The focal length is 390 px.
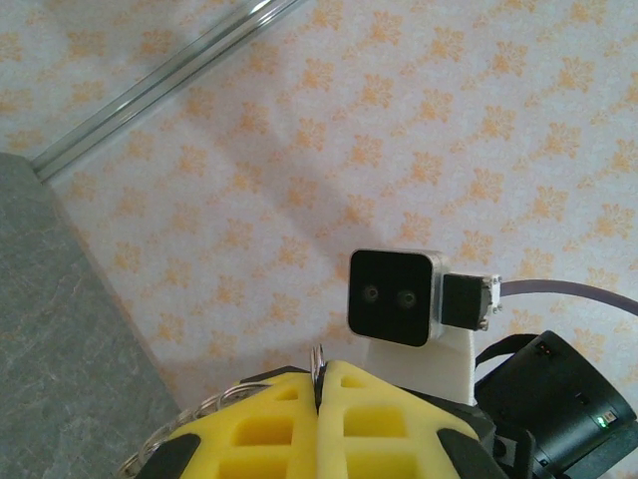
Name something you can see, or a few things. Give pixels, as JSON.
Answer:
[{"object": "short chain strand", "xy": [214, 404]}]

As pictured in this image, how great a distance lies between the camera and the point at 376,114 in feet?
1.99

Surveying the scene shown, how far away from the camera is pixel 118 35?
1.658 ft

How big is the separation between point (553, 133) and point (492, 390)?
498 millimetres

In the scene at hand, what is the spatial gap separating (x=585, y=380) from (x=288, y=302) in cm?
47.6

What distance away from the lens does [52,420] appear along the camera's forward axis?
1.386 ft

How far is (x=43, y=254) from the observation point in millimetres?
540

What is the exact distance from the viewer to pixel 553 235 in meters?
0.58

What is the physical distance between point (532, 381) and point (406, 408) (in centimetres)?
17.5

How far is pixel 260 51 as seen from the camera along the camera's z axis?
2.026 feet

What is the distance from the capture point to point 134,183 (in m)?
0.65

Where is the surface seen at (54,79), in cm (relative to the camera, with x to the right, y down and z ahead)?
(-34.3, -21.2, 51.2)

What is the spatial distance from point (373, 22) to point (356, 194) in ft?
0.86

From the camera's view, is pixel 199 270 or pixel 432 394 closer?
pixel 432 394

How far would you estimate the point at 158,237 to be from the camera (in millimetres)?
655

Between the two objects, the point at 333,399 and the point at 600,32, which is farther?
the point at 600,32

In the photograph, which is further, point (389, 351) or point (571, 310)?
point (571, 310)

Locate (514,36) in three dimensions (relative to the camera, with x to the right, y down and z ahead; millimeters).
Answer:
(296, -301, 573)
